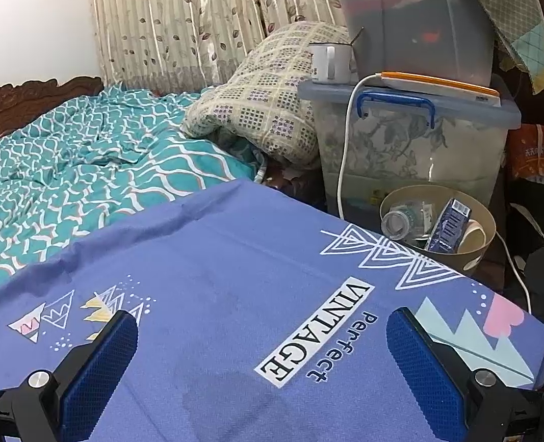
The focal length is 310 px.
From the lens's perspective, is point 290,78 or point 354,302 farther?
point 290,78

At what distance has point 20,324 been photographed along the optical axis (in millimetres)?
377

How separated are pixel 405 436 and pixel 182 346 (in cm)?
25.3

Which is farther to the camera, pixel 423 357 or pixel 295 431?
pixel 295 431

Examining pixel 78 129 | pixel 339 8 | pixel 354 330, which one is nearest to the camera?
pixel 354 330

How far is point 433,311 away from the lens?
1.025 ft

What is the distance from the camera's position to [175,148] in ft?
2.828

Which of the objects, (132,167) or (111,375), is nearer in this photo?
(111,375)

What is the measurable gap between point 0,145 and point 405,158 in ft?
7.095

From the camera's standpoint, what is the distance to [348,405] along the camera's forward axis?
24.2 cm

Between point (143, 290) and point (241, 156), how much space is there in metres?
0.535

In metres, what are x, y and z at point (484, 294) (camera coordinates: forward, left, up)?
(0.308, -0.258, -0.087)

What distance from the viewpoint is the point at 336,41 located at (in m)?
0.898

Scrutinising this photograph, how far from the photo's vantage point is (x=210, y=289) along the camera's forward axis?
40.6 centimetres

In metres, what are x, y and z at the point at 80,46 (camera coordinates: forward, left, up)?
(1.797, 1.460, 1.362)

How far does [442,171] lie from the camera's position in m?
0.543

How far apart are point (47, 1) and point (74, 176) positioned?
1785 millimetres

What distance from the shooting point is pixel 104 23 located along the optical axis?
5.797 feet

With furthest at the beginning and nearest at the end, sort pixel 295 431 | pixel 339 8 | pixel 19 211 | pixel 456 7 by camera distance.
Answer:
pixel 339 8 → pixel 19 211 → pixel 456 7 → pixel 295 431

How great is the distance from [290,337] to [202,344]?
3.93 inches

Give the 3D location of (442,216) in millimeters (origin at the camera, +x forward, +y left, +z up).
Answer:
(466, -283, 9)

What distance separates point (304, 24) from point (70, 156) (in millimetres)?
1170

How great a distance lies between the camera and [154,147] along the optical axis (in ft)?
3.191
